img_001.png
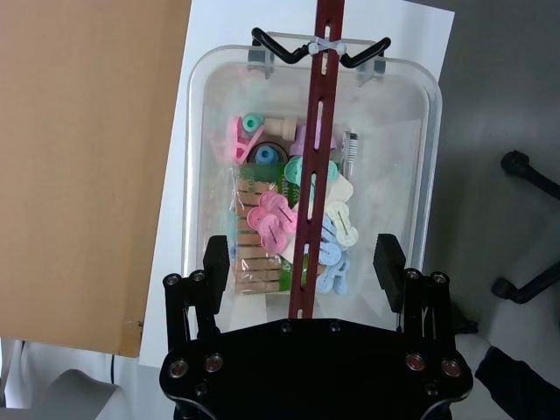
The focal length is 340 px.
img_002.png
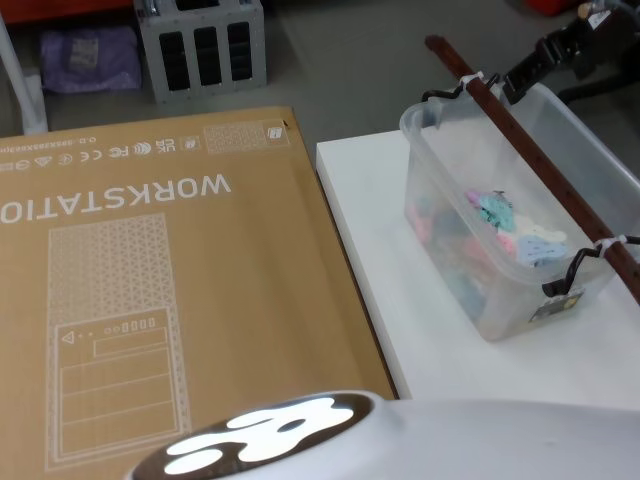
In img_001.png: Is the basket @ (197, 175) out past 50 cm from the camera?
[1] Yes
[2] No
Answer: 2
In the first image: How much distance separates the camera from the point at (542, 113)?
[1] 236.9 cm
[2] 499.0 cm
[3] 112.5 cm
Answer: 3
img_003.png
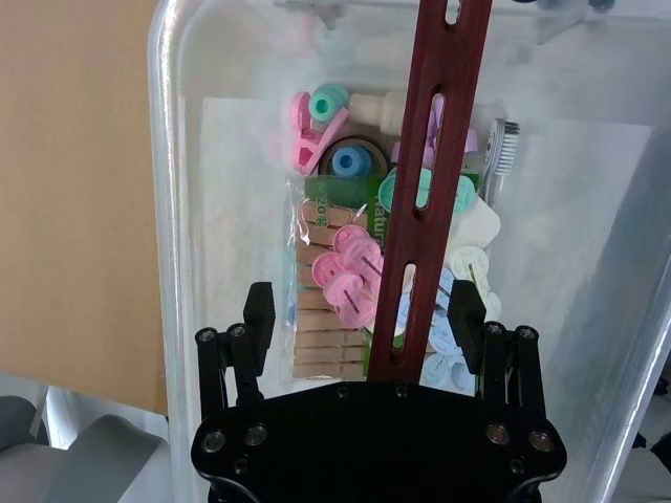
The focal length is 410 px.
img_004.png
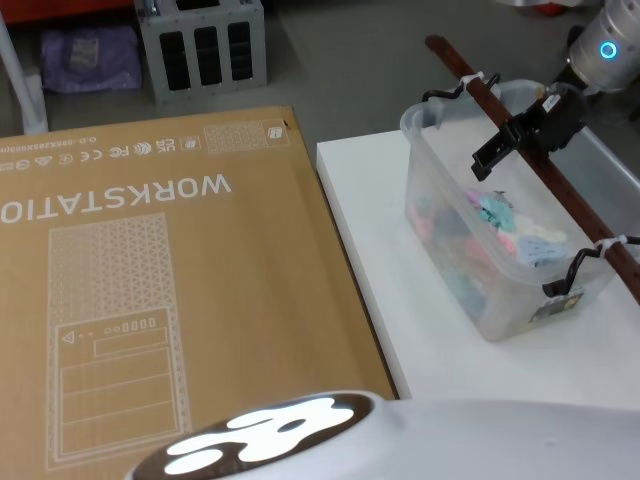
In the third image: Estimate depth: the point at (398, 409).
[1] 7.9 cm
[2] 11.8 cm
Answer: 2
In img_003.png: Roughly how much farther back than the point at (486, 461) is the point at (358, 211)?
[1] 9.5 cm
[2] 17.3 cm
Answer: 2
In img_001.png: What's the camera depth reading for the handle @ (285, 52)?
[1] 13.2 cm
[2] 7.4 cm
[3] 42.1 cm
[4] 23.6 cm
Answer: 4
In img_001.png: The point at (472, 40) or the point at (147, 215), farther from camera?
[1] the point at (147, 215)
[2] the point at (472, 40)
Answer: 2
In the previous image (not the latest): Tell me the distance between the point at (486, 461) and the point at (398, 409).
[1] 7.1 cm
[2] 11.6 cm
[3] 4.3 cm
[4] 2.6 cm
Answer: 4
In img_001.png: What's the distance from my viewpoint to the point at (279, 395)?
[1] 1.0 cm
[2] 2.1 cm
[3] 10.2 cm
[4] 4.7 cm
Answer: 3
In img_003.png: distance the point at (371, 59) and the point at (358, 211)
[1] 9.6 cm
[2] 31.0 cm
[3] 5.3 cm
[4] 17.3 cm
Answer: 1
